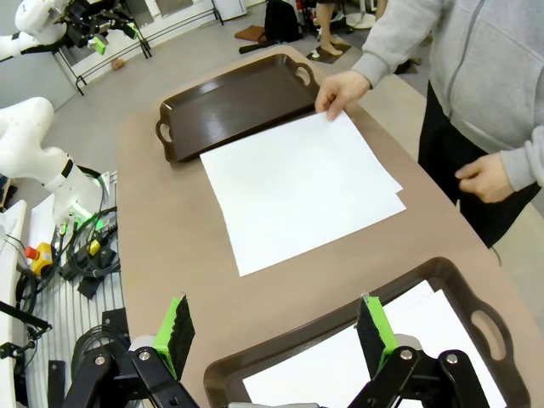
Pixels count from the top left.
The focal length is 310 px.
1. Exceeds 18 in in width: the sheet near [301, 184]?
no
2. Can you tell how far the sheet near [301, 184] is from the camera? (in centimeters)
Close to 55.8 cm.
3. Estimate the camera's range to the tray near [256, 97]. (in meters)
Looks like 0.740 m.
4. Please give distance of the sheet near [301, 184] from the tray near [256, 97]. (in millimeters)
Around 317 mm.
